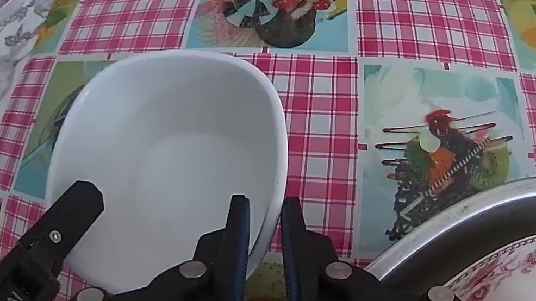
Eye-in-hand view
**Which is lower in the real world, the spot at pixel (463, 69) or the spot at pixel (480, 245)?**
spot at pixel (463, 69)

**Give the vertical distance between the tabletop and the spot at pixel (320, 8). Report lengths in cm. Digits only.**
0.0

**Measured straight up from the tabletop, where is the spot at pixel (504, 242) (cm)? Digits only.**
5.8

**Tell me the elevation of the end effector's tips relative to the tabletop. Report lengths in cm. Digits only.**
4.7

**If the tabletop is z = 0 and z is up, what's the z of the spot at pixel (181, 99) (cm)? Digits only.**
3.7

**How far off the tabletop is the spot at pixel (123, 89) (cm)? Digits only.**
5.1

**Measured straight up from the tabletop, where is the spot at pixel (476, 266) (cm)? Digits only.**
5.7

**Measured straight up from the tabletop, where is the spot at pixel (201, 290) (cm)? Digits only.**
9.9

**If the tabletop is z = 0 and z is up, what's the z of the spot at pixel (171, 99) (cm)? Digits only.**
3.7

